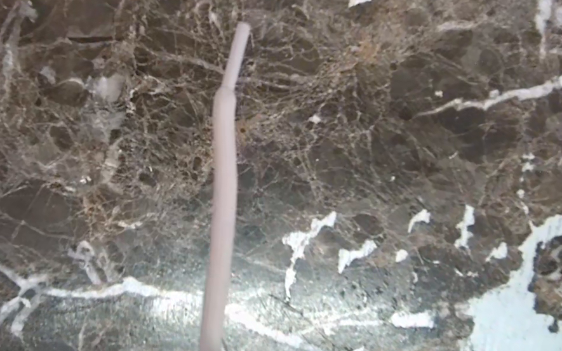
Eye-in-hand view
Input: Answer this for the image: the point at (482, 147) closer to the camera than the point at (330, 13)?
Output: Nope
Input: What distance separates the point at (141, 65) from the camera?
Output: 16.7 cm
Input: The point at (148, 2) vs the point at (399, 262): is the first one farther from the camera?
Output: Nope
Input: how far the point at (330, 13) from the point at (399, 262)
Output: 11.6 cm
